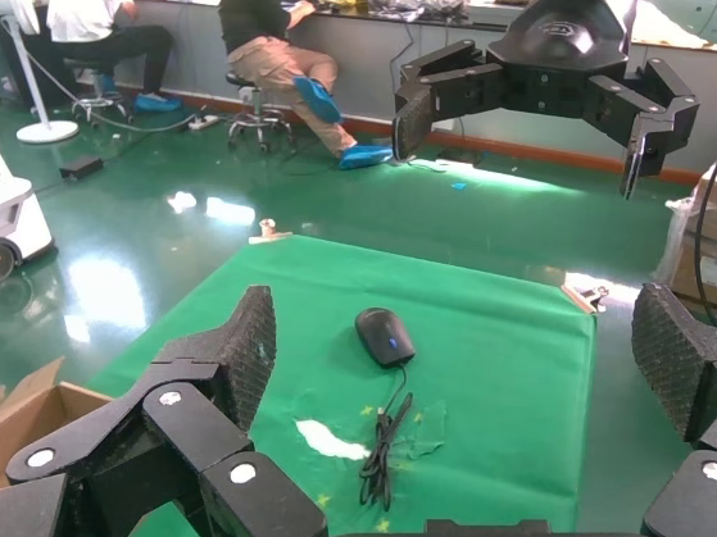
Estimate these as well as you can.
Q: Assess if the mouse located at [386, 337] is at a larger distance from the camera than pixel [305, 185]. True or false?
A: false
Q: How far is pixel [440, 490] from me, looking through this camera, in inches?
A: 22.1 in
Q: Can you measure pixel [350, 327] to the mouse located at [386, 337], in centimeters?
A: 7.5 cm
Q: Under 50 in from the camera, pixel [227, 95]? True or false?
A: false
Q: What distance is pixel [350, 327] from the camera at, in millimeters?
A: 779 mm
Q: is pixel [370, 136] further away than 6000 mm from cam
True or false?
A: false
